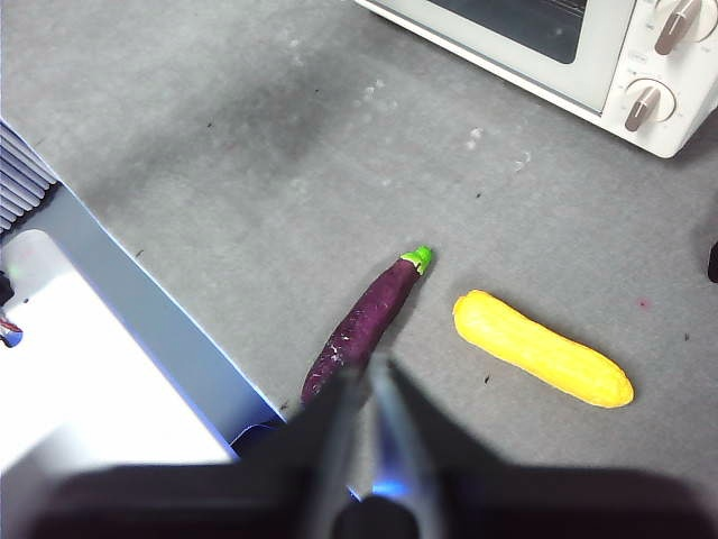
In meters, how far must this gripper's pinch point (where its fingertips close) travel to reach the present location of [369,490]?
0.272

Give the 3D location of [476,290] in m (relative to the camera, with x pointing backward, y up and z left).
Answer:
(-0.387, -0.017, -0.083)

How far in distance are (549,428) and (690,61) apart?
262 millimetres

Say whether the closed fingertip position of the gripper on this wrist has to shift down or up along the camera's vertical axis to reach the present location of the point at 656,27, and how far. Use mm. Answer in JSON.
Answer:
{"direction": "up", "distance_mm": 178}

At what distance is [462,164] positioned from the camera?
1.537 ft

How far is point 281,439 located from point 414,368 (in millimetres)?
321

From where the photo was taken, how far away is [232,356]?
432mm

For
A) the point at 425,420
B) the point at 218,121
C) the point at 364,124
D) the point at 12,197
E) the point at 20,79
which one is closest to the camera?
the point at 425,420

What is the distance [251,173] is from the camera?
1.669 feet

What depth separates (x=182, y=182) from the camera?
1.707 feet

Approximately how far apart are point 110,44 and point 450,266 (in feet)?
1.704

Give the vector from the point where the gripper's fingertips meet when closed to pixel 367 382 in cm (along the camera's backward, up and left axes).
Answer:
(1.8, 0.0, 0.0)

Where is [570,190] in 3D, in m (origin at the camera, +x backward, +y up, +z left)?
(-0.438, 0.067, -0.175)

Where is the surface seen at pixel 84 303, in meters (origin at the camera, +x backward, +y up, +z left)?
(-0.480, -0.034, 0.267)

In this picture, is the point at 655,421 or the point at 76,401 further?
the point at 76,401

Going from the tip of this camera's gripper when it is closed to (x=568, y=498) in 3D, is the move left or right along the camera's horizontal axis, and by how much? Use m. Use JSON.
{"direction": "right", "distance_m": 0.021}

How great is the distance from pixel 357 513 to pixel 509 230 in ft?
1.184

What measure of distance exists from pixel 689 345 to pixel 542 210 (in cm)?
15.0

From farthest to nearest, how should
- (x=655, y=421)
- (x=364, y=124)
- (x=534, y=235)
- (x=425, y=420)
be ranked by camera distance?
(x=364, y=124), (x=534, y=235), (x=655, y=421), (x=425, y=420)

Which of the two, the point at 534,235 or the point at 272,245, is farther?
the point at 272,245

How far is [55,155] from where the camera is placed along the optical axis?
0.569m

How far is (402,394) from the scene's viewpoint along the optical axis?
0.105 m

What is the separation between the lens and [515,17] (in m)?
0.408

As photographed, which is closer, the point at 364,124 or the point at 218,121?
the point at 364,124

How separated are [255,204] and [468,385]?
0.861ft

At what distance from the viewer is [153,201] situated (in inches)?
20.33

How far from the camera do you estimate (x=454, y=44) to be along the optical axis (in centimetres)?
48.3
